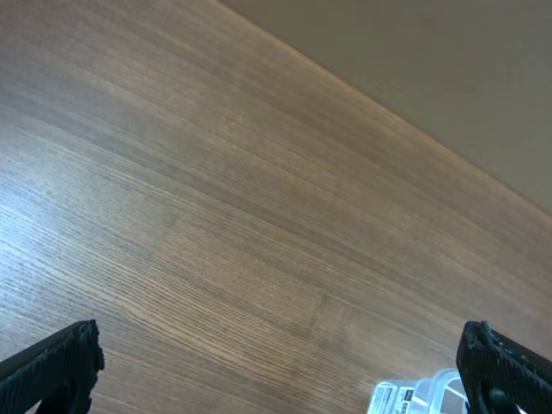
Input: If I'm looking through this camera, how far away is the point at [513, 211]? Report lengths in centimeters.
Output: 53.3
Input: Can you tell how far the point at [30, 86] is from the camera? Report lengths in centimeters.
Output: 35.1
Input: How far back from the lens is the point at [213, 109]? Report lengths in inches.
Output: 16.3
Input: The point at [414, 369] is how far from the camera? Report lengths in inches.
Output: 15.2
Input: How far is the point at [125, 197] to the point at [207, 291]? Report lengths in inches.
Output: 4.5
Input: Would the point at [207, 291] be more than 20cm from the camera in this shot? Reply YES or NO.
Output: YES
